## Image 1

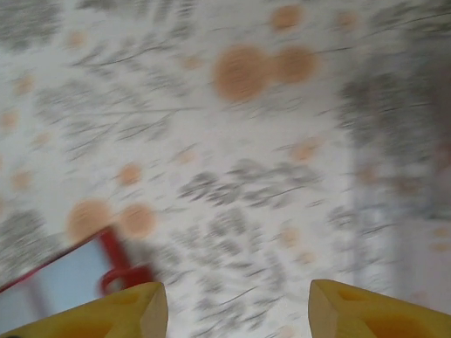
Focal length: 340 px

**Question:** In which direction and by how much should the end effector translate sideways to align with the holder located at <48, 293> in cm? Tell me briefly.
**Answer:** 15.2 centimeters to the left or so.

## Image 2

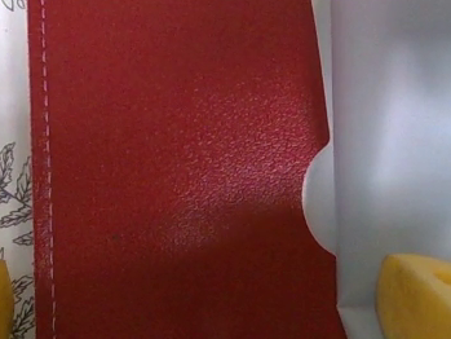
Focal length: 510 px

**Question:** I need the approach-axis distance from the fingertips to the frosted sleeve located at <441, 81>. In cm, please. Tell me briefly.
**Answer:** It's 1.6 centimeters.

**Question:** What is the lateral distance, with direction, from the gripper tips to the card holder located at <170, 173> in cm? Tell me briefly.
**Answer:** Around 0.5 centimeters to the left.

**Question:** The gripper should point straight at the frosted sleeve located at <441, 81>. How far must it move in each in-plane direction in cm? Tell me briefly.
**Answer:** 4.6 centimeters to the right and 3.3 centimeters up.

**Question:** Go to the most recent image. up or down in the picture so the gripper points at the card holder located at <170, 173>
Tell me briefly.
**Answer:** Head up to aim at the card holder located at <170, 173>.

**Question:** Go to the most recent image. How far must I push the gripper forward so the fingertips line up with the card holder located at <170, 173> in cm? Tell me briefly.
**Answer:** 1.2 centimeters along the approach axis.

